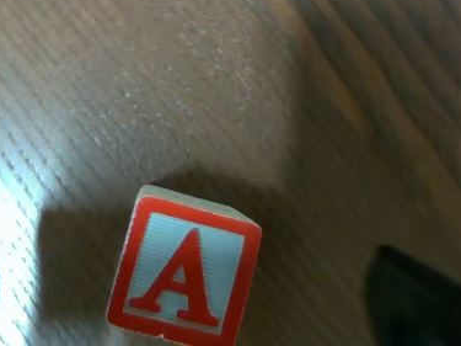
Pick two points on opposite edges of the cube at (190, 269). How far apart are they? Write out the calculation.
Actual size ≈ 3.0 cm
Endpoints: (122, 252), (249, 285)
Apparent size = √((249 - 122)² + (285 - 252)²) = 131 px
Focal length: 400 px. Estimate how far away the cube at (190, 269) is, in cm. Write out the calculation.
Distance from the camera = focal length · actual size / apparent size = 400 · 3.0 / 131 = 9.2 cm
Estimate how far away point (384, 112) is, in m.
0.13
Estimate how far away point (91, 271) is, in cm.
11.8
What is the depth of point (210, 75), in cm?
12.5
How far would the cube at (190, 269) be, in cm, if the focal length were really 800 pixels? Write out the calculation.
Distance from the camera = focal length · actual size / apparent size = 800 · 3.0 / 131 = 18.3 cm
